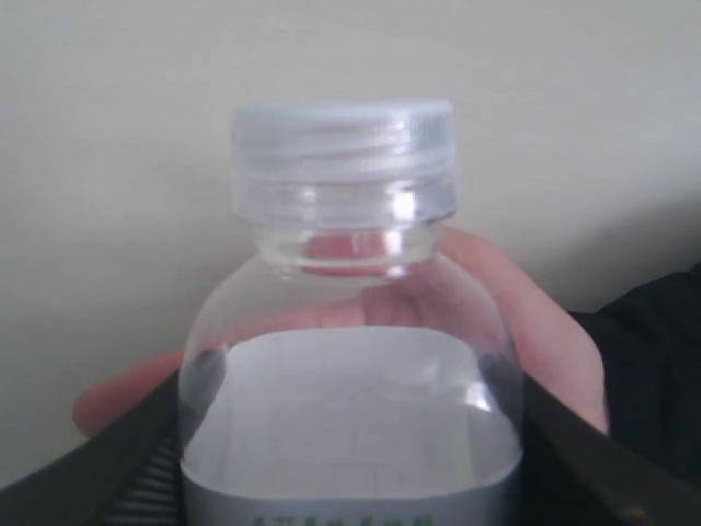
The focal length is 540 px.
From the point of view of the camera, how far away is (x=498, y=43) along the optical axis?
0.248m

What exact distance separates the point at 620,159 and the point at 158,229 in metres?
0.218

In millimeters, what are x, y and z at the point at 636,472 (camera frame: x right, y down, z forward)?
(39, 31, 73)

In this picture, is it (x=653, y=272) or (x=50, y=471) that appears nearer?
(x=50, y=471)

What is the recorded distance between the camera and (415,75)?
243 millimetres

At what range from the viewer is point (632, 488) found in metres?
0.069

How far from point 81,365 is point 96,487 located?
18.7 centimetres

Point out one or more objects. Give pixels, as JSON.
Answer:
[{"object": "held bottle", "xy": [348, 374]}, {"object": "palm", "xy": [548, 330]}]

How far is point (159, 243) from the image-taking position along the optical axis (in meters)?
0.234

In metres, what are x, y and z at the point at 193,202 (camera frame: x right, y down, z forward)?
(-0.067, -0.018, 0.234)

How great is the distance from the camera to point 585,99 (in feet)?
0.843

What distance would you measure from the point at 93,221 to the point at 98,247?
11 millimetres

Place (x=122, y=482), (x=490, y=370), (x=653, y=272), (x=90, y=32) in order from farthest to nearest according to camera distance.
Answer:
(x=653, y=272), (x=90, y=32), (x=490, y=370), (x=122, y=482)

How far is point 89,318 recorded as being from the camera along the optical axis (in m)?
0.233

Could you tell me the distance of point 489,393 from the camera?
8.6 centimetres

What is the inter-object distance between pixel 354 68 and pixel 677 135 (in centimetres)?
16.2

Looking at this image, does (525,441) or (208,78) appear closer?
(525,441)

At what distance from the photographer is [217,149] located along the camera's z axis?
23.3 centimetres
